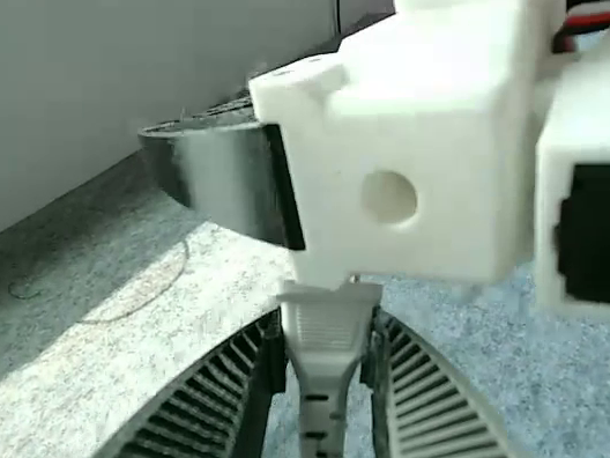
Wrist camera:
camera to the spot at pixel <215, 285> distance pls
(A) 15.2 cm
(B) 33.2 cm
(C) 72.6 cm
B
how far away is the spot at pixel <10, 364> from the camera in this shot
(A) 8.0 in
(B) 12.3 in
B
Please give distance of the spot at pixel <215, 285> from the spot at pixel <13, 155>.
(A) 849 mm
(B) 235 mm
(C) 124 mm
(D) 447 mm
B
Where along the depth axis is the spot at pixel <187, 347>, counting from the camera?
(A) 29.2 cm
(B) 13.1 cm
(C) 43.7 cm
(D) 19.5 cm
A
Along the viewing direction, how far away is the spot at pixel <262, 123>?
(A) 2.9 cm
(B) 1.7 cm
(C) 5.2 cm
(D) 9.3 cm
D
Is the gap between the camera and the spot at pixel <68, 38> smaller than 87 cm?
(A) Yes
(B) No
A
